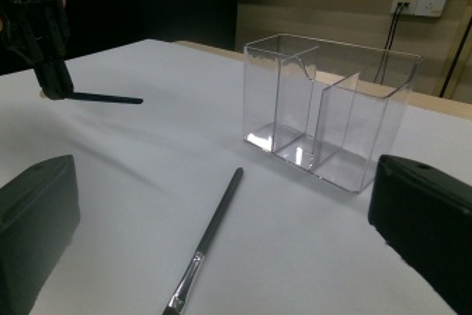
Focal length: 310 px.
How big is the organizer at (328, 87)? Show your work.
Real size ~ 12.9 cm
Opposite edges: (245, 100), (398, 125)
Size in pixels = sqrt((398 - 245)**2 + (125 - 100)**2) = 155 px
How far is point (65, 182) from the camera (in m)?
0.080
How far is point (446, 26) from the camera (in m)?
1.149
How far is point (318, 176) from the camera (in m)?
0.267
